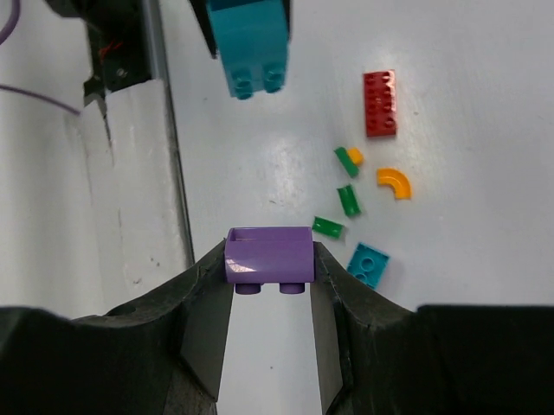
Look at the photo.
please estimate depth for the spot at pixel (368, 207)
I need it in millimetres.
about 357 mm
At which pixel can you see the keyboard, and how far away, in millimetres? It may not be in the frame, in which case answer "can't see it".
can't see it
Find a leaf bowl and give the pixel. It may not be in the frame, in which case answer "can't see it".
can't see it
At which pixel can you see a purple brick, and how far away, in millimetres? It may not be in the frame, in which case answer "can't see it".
(269, 257), 118 mm
